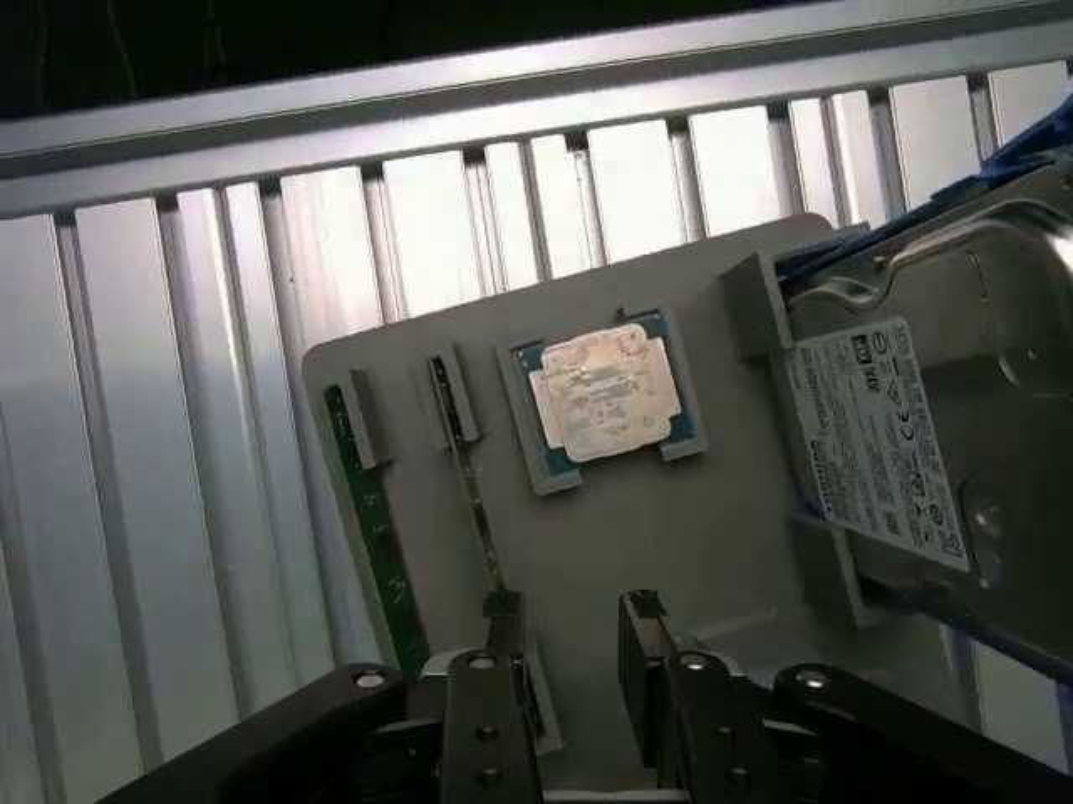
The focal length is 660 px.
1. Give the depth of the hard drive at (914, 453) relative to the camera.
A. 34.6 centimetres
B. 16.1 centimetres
B. 16.1 centimetres
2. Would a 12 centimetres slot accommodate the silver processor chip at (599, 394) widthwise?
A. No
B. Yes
B. Yes
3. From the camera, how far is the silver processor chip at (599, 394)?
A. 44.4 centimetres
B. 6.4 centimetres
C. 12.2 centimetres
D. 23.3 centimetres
D. 23.3 centimetres
